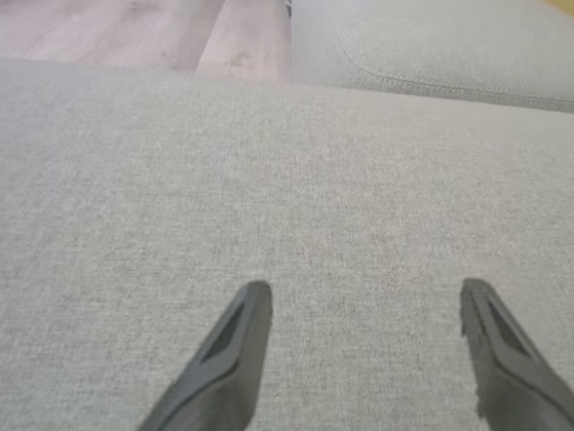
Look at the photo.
- Check whether the point at [17, 177] lies at a greater depth than the point at [504, 137].
= No
- If I drew a straight line from the point at [321, 318] to the point at [290, 383], how long would it be? Give it in cm. Digits only.
= 3.0
- For this image, determine the depth of the point at [290, 383]. Give it in cm. Digits only.
= 15.6
- Quick one: depth of the point at [56, 43]? Give it in cm. Digits only.
= 149.6
- For this photo, is the point at [398, 396] or the point at [321, 318] closer to the camera?
= point at [398, 396]
- Straight-line distance, the point at [56, 43] to the point at [398, 396]? Give it in cm. Digits only.
= 160.3
